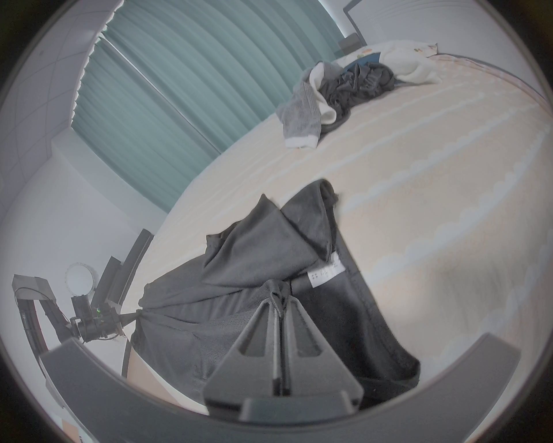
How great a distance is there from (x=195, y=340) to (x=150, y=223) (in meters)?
2.720

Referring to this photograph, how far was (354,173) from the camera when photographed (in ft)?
0.558

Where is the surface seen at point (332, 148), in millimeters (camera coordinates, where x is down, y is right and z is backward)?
(-124, 96, -232)

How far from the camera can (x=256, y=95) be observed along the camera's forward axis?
3.783ft

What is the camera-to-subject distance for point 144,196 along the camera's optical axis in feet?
6.600

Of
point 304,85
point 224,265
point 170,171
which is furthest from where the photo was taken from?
point 170,171

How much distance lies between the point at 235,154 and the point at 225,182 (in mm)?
330

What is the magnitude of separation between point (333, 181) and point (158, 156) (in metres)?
2.230

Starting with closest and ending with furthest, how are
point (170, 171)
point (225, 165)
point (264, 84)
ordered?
point (225, 165)
point (264, 84)
point (170, 171)

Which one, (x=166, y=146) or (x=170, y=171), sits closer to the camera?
(x=166, y=146)

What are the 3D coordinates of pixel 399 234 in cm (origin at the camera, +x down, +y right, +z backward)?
(1.0, 10.2, -10.2)

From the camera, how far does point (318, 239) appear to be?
5.26 inches

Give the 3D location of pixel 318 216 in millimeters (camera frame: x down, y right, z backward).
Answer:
(-5, 40, -140)

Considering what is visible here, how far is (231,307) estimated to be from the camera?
15.4cm

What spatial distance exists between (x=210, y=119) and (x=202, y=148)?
358mm

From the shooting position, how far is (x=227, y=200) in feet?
1.238

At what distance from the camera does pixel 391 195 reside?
12.4cm

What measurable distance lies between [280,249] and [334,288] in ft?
0.195

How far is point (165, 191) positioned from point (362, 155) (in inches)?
101.39

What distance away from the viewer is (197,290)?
195mm

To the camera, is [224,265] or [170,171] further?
[170,171]

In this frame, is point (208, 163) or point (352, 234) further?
point (208, 163)

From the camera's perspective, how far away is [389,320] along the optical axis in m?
0.074
